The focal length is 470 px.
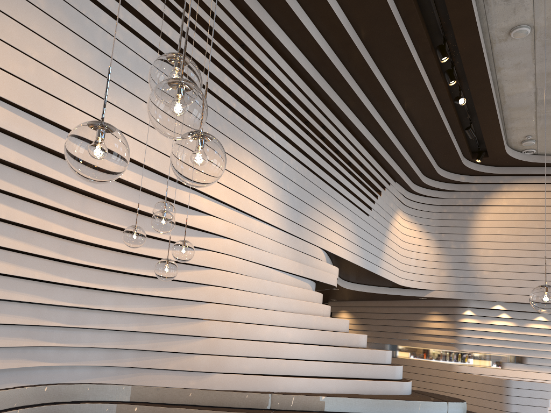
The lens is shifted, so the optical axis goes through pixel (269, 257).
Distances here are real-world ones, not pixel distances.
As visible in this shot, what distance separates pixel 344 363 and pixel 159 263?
309 centimetres

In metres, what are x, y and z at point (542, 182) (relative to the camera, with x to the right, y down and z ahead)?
(6.51, -1.80, 11.32)

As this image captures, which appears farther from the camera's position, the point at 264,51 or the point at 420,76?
the point at 420,76

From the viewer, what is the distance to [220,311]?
16.6ft

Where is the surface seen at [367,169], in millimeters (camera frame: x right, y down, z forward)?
(1940, -1749, 9410)

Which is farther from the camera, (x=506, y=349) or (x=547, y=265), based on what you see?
(x=506, y=349)

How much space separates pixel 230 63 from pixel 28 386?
3.91 metres

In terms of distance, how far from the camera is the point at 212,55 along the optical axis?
16.2ft

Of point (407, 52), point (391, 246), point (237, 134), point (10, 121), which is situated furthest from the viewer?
point (391, 246)

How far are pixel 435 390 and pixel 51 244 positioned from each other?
443 inches

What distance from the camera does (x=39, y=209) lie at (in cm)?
352

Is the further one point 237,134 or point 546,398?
point 546,398

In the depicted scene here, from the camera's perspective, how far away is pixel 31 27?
10.5 feet

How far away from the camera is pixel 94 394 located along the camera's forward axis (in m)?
4.60

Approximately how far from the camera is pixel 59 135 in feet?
11.3

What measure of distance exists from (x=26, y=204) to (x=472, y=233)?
35.0 feet

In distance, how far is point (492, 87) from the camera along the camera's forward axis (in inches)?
318

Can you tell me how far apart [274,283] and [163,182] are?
81.7 inches

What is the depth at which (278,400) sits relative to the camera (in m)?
5.03

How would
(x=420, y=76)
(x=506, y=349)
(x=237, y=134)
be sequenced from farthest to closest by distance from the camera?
1. (x=506, y=349)
2. (x=420, y=76)
3. (x=237, y=134)

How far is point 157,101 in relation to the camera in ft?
4.16

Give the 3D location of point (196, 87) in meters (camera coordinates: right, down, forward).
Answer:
(-0.20, -0.47, 1.30)

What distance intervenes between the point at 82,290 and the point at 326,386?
2845 mm
